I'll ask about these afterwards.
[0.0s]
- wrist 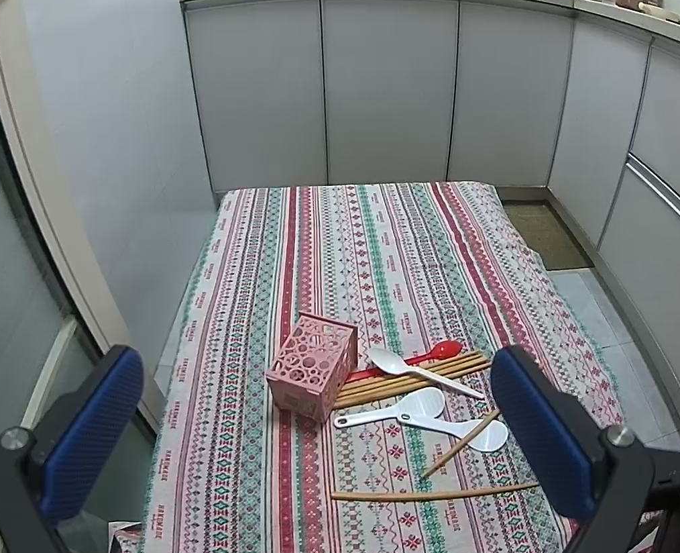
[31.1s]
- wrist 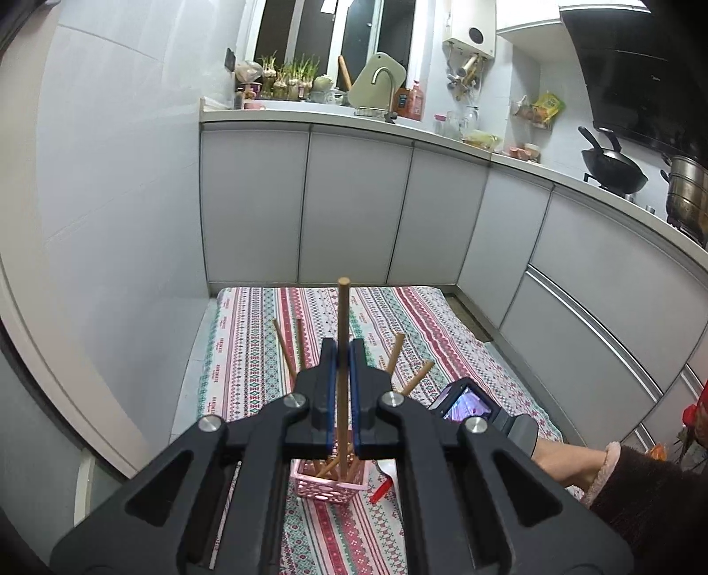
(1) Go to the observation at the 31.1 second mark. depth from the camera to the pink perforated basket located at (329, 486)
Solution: ~0.213 metres.
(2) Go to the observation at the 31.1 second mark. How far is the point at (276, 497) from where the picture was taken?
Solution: ~0.047 metres.
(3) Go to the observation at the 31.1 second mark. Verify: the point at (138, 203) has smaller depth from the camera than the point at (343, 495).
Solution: Nope.
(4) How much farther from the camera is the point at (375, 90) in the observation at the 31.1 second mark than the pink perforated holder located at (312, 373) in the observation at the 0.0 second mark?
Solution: 0.672 metres.
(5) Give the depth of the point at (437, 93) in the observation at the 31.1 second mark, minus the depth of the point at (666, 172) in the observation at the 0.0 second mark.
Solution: 0.623 metres.
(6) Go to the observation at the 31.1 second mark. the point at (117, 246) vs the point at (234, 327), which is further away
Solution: The point at (234, 327).
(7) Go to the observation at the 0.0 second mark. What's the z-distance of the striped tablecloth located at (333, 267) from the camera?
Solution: ~0.687 metres.
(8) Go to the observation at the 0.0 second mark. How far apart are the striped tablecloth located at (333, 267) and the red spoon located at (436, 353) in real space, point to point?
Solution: ~0.235 metres.
